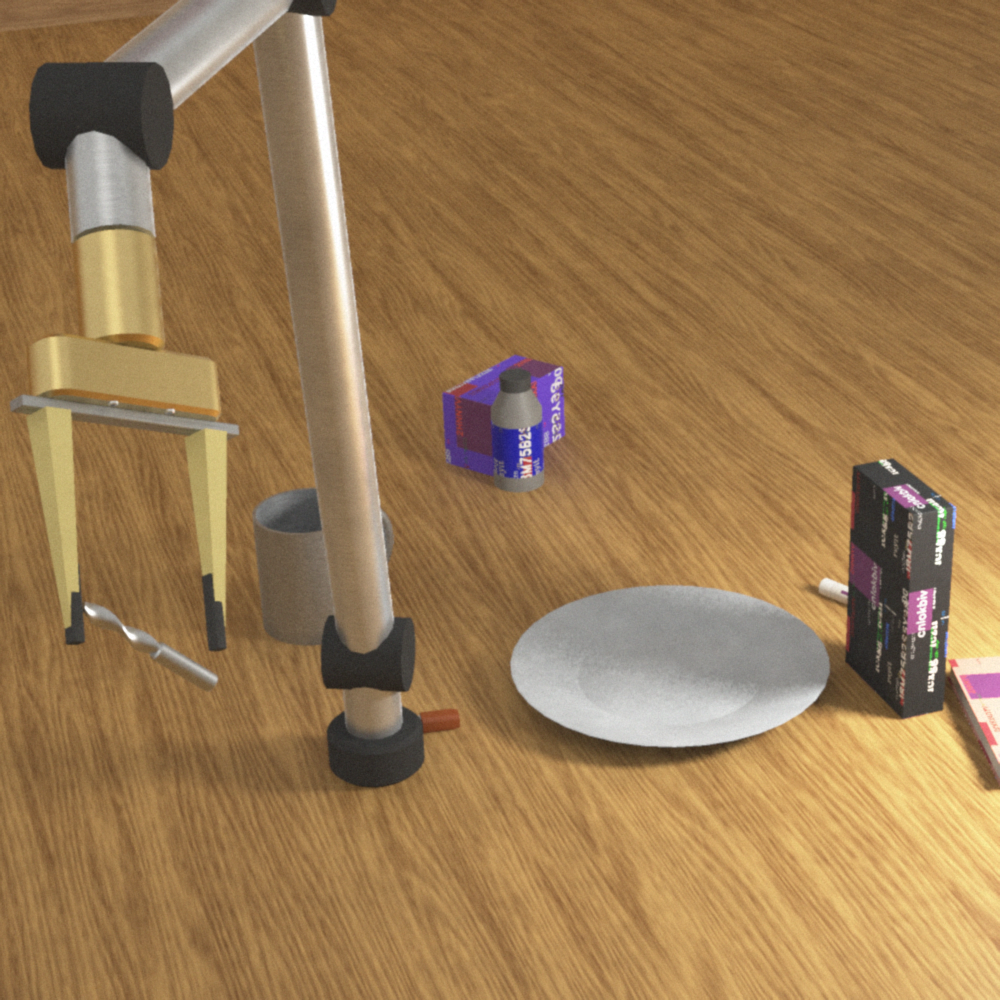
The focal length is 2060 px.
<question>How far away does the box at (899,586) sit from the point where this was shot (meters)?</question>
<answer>Approx. 1.55 m</answer>
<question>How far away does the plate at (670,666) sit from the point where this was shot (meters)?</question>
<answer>Approx. 1.66 m</answer>
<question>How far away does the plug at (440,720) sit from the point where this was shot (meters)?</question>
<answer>Approx. 1.59 m</answer>
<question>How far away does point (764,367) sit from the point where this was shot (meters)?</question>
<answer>Approx. 2.23 m</answer>
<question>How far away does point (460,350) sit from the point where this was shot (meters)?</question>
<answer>Approx. 2.32 m</answer>
